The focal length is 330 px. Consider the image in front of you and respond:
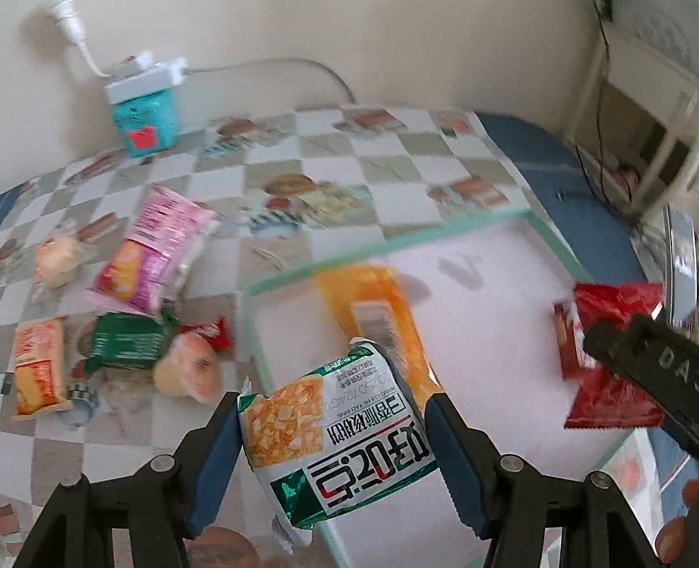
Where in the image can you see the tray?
[392,252]

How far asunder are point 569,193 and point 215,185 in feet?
1.528

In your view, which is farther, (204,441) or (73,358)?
(73,358)

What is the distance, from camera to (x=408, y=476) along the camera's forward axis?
0.089 meters

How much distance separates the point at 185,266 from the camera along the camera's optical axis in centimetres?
23.1

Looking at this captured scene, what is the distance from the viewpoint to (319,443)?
9.4 centimetres

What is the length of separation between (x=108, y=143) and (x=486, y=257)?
57.4cm

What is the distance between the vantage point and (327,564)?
0.147 metres

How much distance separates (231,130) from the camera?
0.419 meters

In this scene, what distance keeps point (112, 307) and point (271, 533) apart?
0.182 meters

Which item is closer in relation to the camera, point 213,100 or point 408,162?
point 408,162

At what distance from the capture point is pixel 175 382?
0.591 ft

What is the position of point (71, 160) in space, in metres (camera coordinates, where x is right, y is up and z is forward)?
(-0.476, 0.232, 0.398)

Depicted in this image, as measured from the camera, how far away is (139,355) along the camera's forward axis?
0.635ft

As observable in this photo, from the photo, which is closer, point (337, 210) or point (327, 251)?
point (327, 251)

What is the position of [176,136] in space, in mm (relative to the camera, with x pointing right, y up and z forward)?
(-256, 228, 417)

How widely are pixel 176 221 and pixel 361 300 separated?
0.463 feet

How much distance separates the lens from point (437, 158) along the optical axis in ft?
1.281
